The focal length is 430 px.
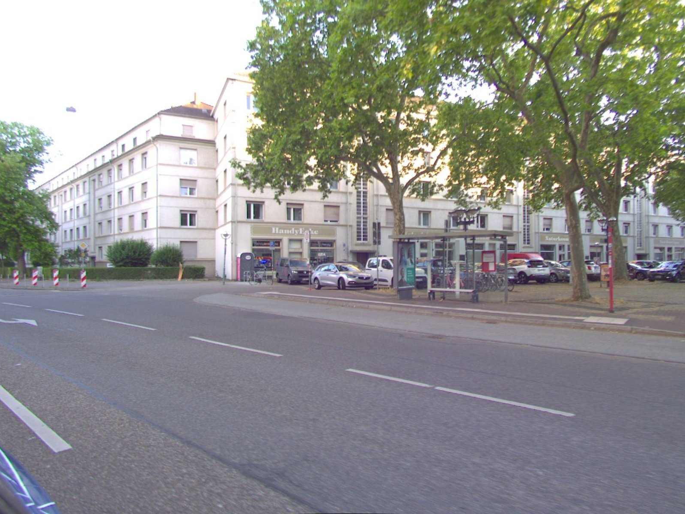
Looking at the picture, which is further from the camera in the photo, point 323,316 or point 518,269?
point 518,269

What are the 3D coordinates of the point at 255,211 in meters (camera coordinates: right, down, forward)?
(-8.70, -4.48, 43.14)

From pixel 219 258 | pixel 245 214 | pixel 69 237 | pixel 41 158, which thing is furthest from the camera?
pixel 69 237

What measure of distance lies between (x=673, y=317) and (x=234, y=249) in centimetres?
3028

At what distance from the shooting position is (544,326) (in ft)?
35.9

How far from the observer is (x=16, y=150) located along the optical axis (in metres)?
46.1

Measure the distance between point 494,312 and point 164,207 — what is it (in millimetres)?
36807

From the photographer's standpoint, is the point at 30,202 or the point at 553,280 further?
the point at 30,202

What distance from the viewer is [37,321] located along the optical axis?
1168 centimetres

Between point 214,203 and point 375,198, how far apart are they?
16.4 metres

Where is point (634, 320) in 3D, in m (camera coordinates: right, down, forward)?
(7.34, 1.54, 10.62)

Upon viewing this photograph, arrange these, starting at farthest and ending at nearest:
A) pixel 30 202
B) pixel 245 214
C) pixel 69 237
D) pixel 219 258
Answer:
1. pixel 69 237
2. pixel 30 202
3. pixel 219 258
4. pixel 245 214

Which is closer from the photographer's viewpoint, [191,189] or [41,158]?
[191,189]

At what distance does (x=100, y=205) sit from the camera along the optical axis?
54924mm

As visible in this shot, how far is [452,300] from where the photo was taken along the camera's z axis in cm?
1636

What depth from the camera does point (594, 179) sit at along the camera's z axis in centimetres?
3062

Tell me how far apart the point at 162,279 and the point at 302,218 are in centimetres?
1254

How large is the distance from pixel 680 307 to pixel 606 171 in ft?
68.1

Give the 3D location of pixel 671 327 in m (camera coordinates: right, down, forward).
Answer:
(7.50, 1.56, 9.62)

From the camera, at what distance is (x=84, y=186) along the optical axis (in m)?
60.4

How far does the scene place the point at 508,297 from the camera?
17384 millimetres

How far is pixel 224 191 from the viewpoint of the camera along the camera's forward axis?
38.2 metres

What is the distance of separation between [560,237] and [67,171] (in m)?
71.4
